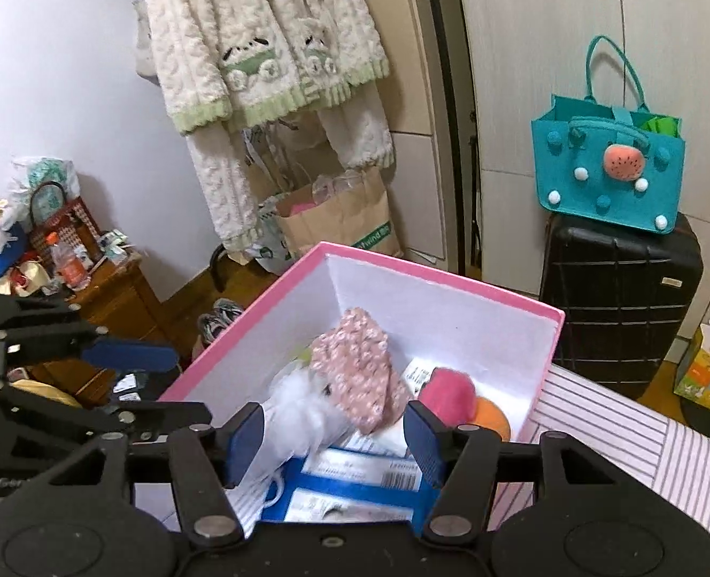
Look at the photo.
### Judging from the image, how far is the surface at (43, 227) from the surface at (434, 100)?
About 115.3cm.

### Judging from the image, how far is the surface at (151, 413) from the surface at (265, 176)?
About 131.4cm.

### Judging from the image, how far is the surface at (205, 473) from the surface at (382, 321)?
About 27.7cm.

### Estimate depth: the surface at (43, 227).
About 87.4cm.

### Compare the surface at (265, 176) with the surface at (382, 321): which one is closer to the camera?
The surface at (382, 321).

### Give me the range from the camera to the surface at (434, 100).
About 99.2cm.

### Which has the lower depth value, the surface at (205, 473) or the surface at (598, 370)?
The surface at (205, 473).

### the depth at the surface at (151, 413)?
About 15.2cm.

